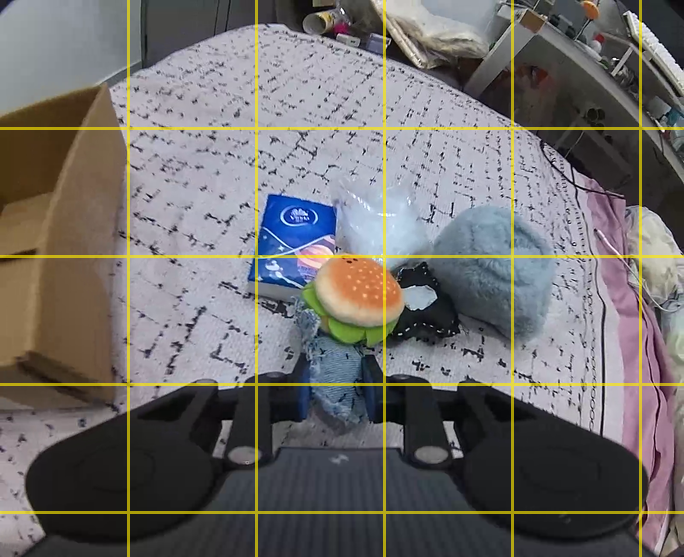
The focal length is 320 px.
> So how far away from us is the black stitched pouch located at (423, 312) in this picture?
19.1 centimeters
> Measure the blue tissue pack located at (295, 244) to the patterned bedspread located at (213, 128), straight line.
17.4 centimeters
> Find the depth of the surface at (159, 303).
18.2 centimeters
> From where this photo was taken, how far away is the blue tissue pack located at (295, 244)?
19.6 centimeters
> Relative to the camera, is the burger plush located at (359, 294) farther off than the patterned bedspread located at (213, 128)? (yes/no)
no
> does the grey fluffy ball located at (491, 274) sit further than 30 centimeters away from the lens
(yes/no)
no
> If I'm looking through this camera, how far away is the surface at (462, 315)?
21.4 centimeters
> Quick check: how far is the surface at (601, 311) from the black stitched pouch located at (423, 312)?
28.1 centimeters
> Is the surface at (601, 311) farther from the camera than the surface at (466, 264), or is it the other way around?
the surface at (601, 311)
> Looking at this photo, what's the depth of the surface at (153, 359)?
16.5 centimeters
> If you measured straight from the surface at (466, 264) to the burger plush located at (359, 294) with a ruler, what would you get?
7.6 centimeters
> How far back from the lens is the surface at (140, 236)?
20.2 centimeters
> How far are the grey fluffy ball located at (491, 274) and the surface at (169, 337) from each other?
19.7 centimeters
